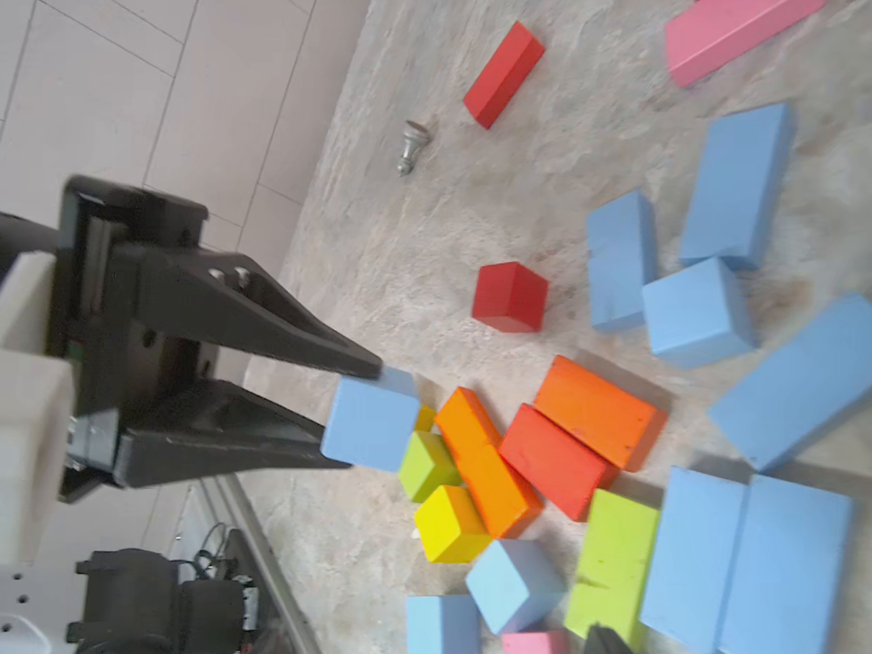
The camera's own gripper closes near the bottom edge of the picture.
As viewed from the wrist camera, by how much is the blue block seen at (854,347) above or below the gripper's line? -> up 0.9 inches
Does the end effector need a leftward or rightward shift to align with the blue block seen at (854,347)? -> right
What direction, left or right, puts the gripper in line with the blue brick seen at (796,523)? -> right
sideways move needed to align with the green brick seen at (426,469)? -> left 0.4 inches
